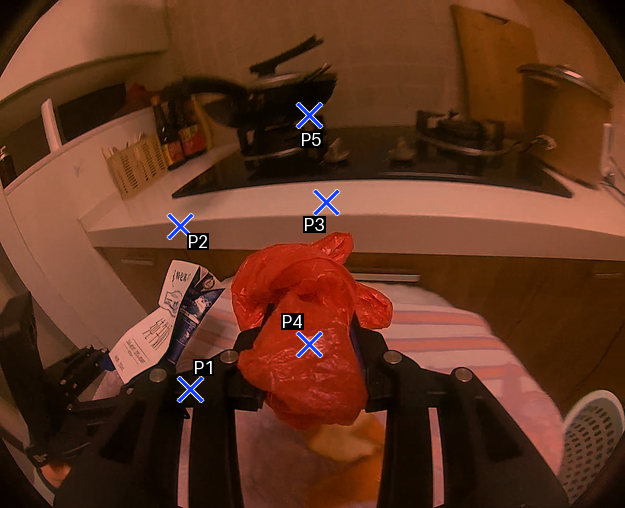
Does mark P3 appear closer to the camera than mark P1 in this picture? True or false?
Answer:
false
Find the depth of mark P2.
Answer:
Approximately 31.8 centimetres.
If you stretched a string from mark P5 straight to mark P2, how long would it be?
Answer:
Straight line: 35.3 centimetres.
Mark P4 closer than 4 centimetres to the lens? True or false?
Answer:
false
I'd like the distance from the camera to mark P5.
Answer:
46.2 centimetres, roughly.
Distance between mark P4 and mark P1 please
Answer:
roughly 4.3 centimetres
